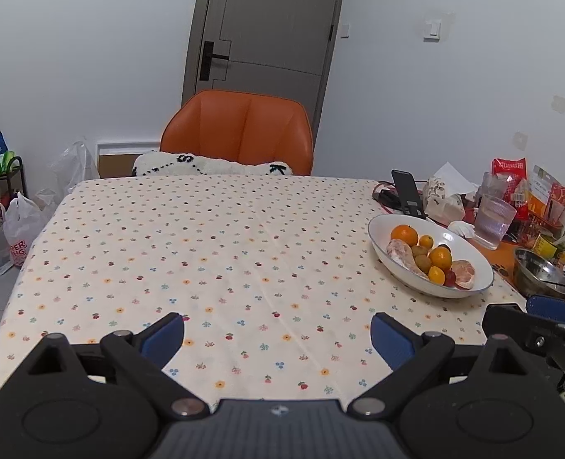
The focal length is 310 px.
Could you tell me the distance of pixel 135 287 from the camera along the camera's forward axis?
0.964 feet

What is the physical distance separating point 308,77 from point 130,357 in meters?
1.998

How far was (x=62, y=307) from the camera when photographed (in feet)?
0.792

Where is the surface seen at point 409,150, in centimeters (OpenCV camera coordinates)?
(56.9, -35.6, 127.0)

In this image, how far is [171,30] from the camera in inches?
53.77

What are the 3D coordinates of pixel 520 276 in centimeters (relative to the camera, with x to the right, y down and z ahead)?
(41.2, 7.6, 41.1)

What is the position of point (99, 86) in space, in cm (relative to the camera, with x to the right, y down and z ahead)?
(-100.2, -80.1, 135.8)

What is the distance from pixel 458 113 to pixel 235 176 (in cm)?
92.5

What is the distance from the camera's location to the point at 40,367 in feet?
0.208

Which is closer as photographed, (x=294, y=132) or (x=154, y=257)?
(x=154, y=257)

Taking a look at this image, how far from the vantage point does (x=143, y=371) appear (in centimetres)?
7.0

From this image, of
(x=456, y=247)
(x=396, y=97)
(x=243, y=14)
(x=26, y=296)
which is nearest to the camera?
(x=26, y=296)

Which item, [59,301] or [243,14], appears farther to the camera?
[243,14]

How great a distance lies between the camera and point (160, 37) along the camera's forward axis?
136.5cm

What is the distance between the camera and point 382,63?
1352mm

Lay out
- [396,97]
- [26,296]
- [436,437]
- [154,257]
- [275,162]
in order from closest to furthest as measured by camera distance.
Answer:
[436,437] → [26,296] → [154,257] → [275,162] → [396,97]

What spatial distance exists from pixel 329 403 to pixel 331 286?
11.92 inches

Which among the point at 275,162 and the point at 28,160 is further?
the point at 28,160

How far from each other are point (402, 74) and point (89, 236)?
1419 mm

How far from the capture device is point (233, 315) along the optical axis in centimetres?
28.9

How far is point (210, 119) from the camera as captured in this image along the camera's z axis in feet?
3.038

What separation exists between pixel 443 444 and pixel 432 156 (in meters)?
1.301

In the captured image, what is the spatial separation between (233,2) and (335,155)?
1116 mm
